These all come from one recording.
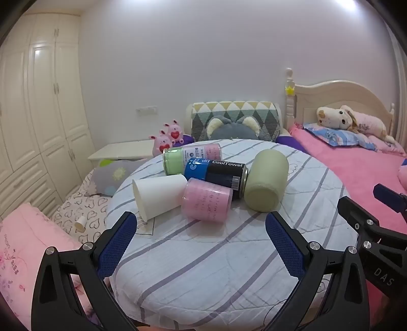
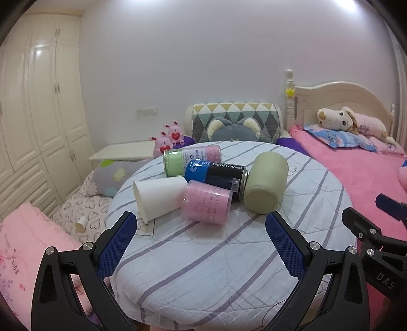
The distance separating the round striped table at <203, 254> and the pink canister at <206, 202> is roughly 3 in.
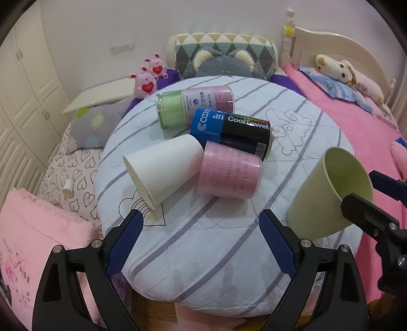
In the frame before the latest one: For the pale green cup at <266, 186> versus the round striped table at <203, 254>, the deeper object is the pale green cup.
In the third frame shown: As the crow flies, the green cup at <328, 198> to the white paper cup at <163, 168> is 6 in.
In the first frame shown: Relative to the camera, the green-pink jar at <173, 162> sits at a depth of 13 in.
